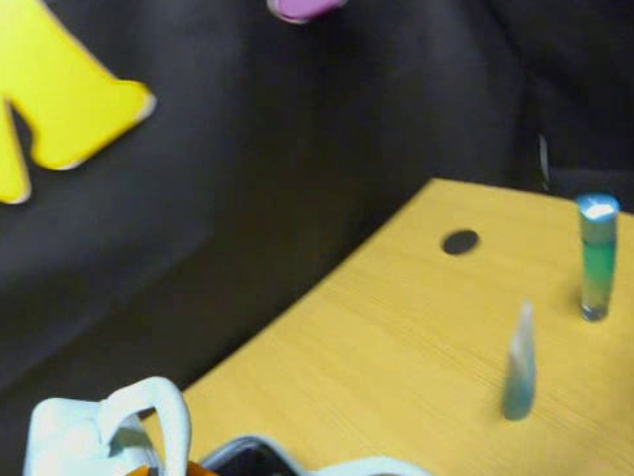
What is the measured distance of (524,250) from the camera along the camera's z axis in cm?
49.3

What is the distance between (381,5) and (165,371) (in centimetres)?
67.8

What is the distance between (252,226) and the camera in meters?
0.487

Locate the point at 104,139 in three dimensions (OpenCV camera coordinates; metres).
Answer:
(-0.210, -0.123, 0.376)

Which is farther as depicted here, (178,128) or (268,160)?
(268,160)

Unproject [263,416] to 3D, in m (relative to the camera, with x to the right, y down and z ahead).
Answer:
(-0.050, 0.228, 0.426)

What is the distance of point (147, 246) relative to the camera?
41.7 cm

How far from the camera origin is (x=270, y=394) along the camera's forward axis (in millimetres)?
452

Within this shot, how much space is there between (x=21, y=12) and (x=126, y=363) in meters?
0.490

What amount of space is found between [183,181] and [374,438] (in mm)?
361

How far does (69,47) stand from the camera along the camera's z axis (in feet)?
1.110

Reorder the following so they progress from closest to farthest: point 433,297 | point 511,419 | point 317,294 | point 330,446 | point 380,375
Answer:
1. point 511,419
2. point 330,446
3. point 380,375
4. point 433,297
5. point 317,294

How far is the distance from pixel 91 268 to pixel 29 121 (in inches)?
7.65

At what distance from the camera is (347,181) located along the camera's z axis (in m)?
0.558

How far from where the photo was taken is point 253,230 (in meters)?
0.489

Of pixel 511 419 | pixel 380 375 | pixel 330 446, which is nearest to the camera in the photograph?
pixel 511 419

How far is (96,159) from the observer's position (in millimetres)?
374

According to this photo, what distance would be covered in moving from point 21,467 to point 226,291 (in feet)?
1.325

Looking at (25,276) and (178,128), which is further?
(178,128)

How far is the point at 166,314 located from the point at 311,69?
15.43 inches

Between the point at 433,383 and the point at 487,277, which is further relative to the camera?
the point at 487,277

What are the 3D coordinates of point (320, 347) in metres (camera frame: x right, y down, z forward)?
(0.009, 0.150, 0.493)

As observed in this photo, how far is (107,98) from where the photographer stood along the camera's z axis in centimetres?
37.0
